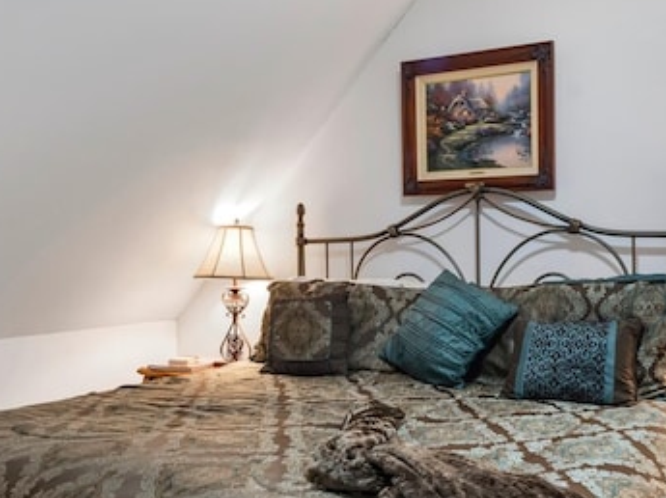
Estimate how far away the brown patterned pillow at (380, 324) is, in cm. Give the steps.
Endpoints: (385, 284), (385, 371)
Actual size ≈ 34.6 cm
Apparent size = 371 − 284 = 87 px
Focal length ≈ 780 px
Depth = focal length × actual size ÷ apparent size = 780 × 34.6 ÷ 87 = 310.2 cm
